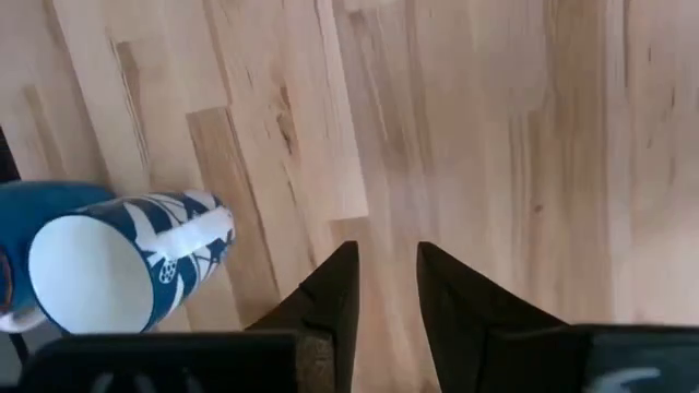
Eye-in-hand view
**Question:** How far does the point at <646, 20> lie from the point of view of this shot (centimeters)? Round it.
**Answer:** 21 cm.

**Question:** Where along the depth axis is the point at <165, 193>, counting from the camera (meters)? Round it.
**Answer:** 0.25 m.

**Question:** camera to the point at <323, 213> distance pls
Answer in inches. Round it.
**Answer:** 11 in.

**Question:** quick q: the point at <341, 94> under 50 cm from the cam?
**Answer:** Yes.

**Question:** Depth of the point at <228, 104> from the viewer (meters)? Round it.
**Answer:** 0.27 m.

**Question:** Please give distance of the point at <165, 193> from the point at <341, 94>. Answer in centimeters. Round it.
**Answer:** 14 cm.

